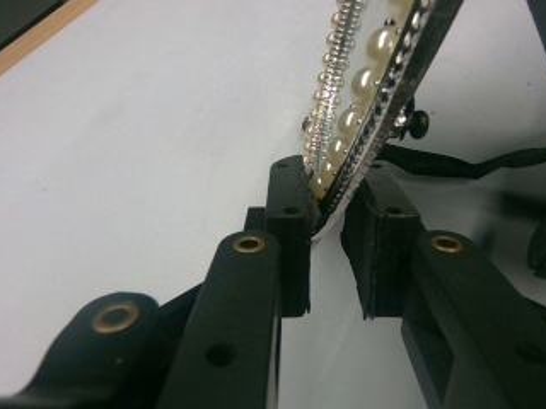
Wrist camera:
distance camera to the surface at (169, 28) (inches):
11.4
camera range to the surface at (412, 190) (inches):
6.1
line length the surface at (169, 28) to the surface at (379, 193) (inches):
10.3
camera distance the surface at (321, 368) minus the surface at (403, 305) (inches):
1.5
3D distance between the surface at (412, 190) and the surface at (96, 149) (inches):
7.1
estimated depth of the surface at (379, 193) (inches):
3.5
